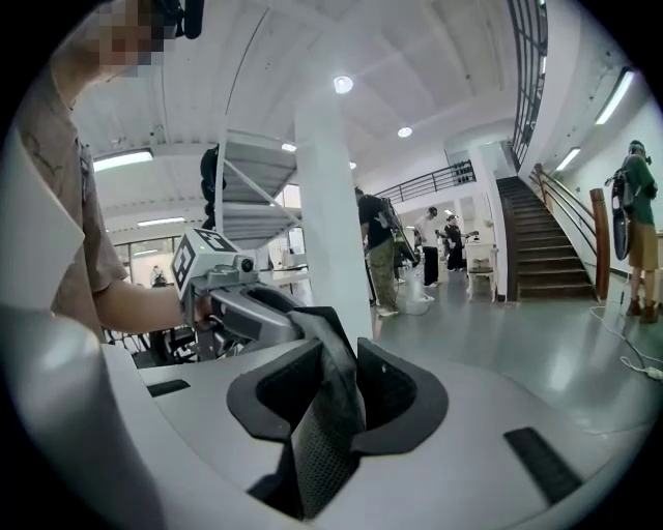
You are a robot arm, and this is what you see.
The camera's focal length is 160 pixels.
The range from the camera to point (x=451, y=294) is 7.0 ft.
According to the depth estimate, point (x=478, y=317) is 4.2 ft from the camera.
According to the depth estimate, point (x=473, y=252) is 6.0 ft from the camera.
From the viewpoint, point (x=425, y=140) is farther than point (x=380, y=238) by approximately 10.5 ft.
